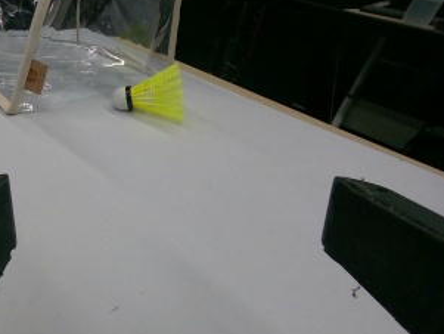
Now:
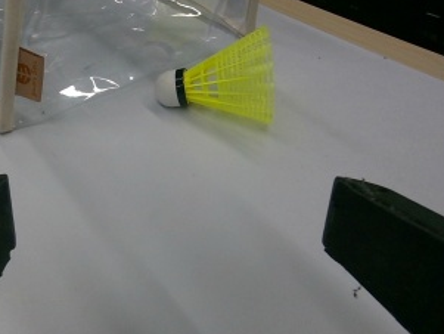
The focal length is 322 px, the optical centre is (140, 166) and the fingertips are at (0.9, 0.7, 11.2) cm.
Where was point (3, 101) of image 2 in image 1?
[16, 90]
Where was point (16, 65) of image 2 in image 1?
[29, 68]
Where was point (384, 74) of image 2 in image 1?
[248, 106]
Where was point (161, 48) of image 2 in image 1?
[111, 81]
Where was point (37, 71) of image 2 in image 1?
[42, 74]
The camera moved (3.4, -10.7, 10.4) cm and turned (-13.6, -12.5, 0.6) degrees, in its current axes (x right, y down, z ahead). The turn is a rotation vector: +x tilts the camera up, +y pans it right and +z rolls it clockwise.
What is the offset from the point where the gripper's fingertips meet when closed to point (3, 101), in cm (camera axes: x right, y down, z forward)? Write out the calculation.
In image 1: (16, 90)
Lens distortion: small
With the camera's turn undone = (16, 90) rotated by (13.6, 12.5, -0.6) degrees = (84, 11)
Disparity in y = 11 - 101 = -90 px
Pixels from centre = 11 - 166 = -155 px
Depth = (focal length * move down - pixels from centre * move ahead) / disparity = (322 * (-10.7) - (-155) * 10.4) / (-90) = (-3445.4 - (-1612)) / (-90) = -1833.4 / (-90) = 20.4 cm
Right of the camera = (x - centre x) * depth / focal length = (3 - 140) * 20.4 / 322 = -8.7 cm
Down from the camera = (y - centre y) * depth / focal length = (101 - 166) * 20.4 / 322 = -4.1 cm
Offset = (right, down, depth) - fingertips = (-8.7, -4.1, 20.4) - (0.9, 0.7, 11.2) = (-9.6, -4.8, 9.2) cm
Is that point where the fingertips would close? no
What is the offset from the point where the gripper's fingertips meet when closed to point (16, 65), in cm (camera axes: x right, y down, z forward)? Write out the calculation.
In image 1: (29, 68)
Lens distortion: small
With the camera's turn undone = (29, 68) rotated by (13.6, 12.5, -0.6) degrees = (95, -15)
Disparity in y = -15 - 65 = -80 px
Pixels from centre = -15 - 166 = -181 px
Depth = (focal length * move down - pixels from centre * move ahead) / disparity = (322 * (-10.7) - (-181) * 10.4) / (-80) = (-3445.4 - (-1882.4)) / (-80) = -1563 / (-80) = 19.5 cm
Right of the camera = (x - centre x) * depth / focal length = (16 - 140) * 19.5 / 322 = -7.5 cm
Down from the camera = (y - centre y) * depth / focal length = (65 - 166) * 19.5 / 322 = -6.1 cm
Offset = (right, down, depth) - fingertips = (-7.5, -6.1, 19.5) - (0.9, 0.7, 11.2) = (-8.4, -6.8, 8.3) cm
Is that point where the fingertips would close? no
